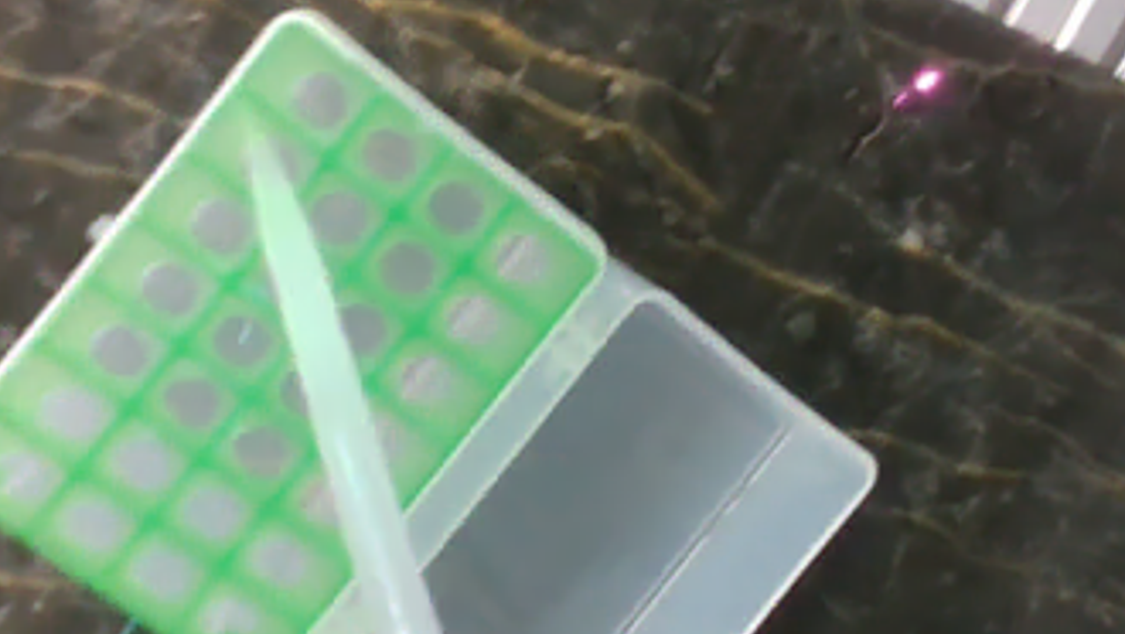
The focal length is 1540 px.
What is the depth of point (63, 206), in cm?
44.2
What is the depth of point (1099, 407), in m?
0.485
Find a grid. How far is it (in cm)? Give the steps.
Position in the image: (127, 441)
Endpoints: (87, 584), (453, 126)
Size in the image = √((453 − 87)² + (584 − 126)²) = 586 px
True size ≈ 12.5 cm
Distance from the camera = focal length × true size ÷ size in the image = 1540 × 12.5 ÷ 586 = 32.8 cm
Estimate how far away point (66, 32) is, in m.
0.436
